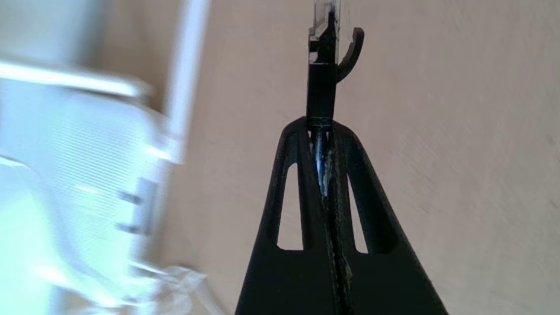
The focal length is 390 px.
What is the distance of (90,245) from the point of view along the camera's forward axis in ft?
1.243

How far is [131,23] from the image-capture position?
1.227 ft

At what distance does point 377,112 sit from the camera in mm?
308

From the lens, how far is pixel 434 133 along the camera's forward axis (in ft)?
0.970

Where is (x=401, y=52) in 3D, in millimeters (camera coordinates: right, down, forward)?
(92, -80, 297)

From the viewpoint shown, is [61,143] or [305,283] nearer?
[305,283]

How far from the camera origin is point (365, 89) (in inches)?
12.17

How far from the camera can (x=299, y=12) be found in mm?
320

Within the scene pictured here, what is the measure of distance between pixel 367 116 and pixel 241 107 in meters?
0.109

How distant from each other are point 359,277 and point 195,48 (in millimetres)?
316

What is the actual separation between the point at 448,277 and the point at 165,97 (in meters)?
0.288

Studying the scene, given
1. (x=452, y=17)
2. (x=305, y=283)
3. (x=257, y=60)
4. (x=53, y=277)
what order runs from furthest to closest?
(x=53, y=277)
(x=257, y=60)
(x=452, y=17)
(x=305, y=283)

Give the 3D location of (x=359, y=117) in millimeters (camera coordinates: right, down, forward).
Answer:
(63, -32, 314)

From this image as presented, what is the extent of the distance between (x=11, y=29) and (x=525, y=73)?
1.357 feet

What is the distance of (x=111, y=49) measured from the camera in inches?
15.10

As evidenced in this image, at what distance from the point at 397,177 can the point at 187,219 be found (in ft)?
0.648

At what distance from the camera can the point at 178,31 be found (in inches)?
14.10

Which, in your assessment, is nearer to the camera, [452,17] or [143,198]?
[452,17]

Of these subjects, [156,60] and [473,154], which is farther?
[156,60]

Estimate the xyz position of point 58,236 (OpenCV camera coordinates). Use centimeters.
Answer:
(-22.2, 7.9, 39.5)

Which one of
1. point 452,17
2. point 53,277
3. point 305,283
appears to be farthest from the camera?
point 53,277

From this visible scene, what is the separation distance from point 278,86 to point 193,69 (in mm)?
84

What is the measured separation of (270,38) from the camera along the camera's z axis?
330 millimetres
